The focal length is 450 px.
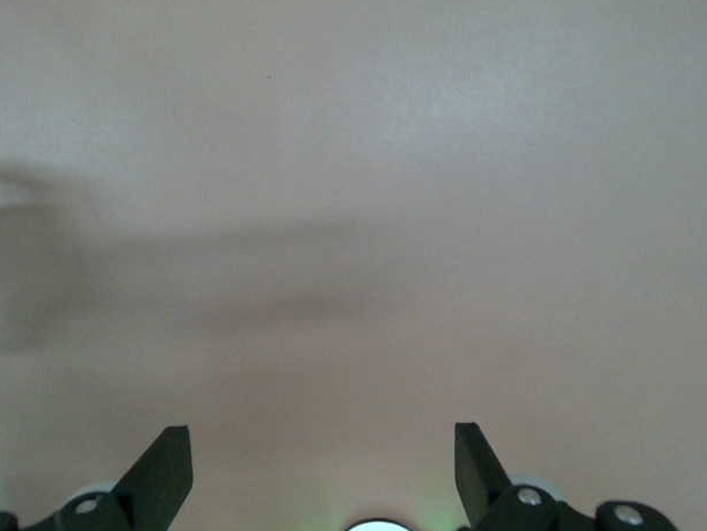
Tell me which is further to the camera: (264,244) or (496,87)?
(264,244)

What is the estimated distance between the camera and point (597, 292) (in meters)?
0.614

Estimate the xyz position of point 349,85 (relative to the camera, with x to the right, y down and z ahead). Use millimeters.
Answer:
(-5, -230, 570)

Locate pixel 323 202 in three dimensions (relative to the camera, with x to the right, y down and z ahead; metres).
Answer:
(-0.040, -0.086, 0.609)

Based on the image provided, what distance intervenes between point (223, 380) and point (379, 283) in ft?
0.917

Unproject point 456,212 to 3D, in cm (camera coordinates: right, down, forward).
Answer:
(13.7, -7.1, 60.1)

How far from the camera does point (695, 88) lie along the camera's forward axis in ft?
1.786

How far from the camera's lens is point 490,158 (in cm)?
58.0

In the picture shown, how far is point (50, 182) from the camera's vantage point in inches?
24.37

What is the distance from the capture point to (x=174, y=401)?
0.684 metres

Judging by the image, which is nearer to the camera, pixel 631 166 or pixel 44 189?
pixel 631 166

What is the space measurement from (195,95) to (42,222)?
0.950 feet

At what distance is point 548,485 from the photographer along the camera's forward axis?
0.685 metres

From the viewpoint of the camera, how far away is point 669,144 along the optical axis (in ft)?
1.844

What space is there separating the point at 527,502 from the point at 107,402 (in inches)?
29.16

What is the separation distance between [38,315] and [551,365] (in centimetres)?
75.9

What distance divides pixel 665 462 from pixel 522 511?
0.754 meters

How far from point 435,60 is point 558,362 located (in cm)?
44.6

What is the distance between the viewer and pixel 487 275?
2.028 ft

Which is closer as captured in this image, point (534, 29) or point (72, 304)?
point (534, 29)

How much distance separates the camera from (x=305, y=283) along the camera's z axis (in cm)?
63.9
